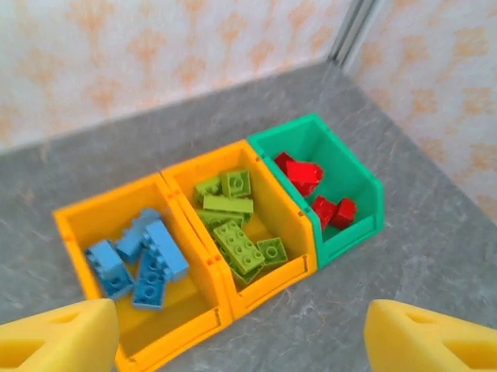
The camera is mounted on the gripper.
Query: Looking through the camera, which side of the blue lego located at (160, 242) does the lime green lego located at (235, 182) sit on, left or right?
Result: right
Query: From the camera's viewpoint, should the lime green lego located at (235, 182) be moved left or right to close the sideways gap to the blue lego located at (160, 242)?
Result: left
